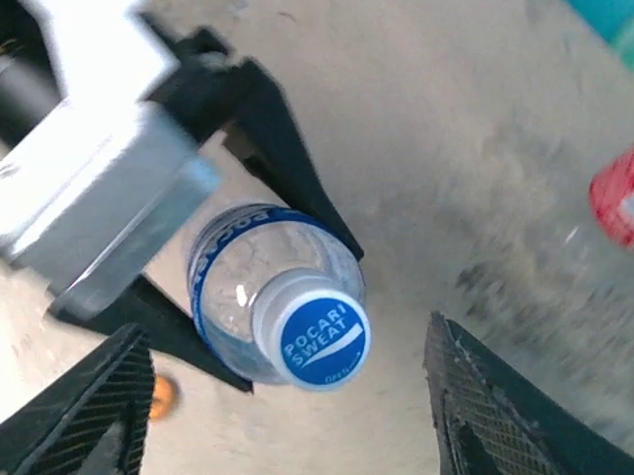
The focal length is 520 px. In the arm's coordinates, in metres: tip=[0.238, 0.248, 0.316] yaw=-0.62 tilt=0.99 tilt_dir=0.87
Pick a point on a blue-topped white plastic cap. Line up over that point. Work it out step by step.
Blue-topped white plastic cap: at (311, 327)
Where the gripper would land: (256, 399)
Offset right in the image ≈ 0.012 m
Offset up in the image ≈ 0.013 m
Image right, in the arm's axes = (cos(yaw), sin(yaw)) = (cos(-0.62), sin(-0.62)) = (0.814, -0.581)
Image up, in the arm's axes = (-sin(yaw), cos(yaw)) = (0.581, 0.814)
Move = offset right · image right + offset up · image up = 0.012 · (0.814, -0.581) + 0.013 · (0.581, 0.814) = (0.017, 0.004) m
Target = tip + move = (0.238, 0.248) + (0.017, 0.004) = (0.255, 0.252) m
Length of the move = √(0.017² + 0.004²) = 0.017 m
Lined up to begin with (within 0.02 m)? 0.017 < 0.02, so yes
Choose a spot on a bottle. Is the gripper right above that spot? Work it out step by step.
Bottle: at (275, 284)
Where the gripper would land: (256, 399)
Offset right in the image ≈ 0.003 m
Offset up in the image ≈ 0.029 m
Image right, in the arm's axes = (cos(yaw), sin(yaw)) = (cos(-0.62), sin(-0.62)) = (0.814, -0.581)
Image up, in the arm's axes = (-sin(yaw), cos(yaw)) = (0.581, 0.814)
Move = offset right · image right + offset up · image up = 0.003 · (0.814, -0.581) + 0.029 · (0.581, 0.814) = (0.019, 0.022) m
Target = tip + move = (0.238, 0.248) + (0.019, 0.022) = (0.257, 0.270) m
Length of the move = √(0.019² + 0.022²) = 0.029 m
Lined up (within 0.02 m)? 0.029 ≥ 0.02, so no
